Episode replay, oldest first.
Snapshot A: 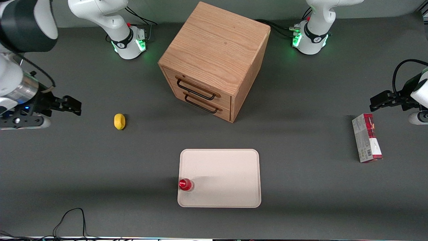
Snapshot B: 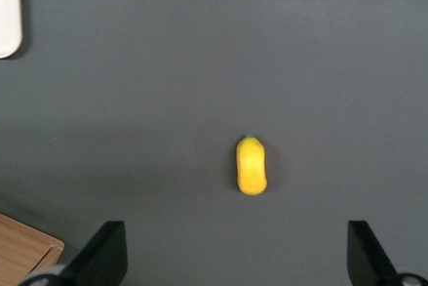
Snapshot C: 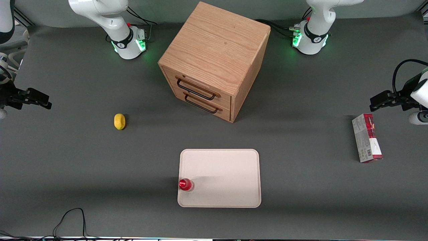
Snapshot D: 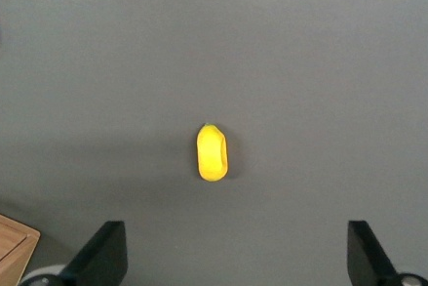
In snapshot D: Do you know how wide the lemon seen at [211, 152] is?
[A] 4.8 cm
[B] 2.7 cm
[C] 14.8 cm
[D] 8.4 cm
A
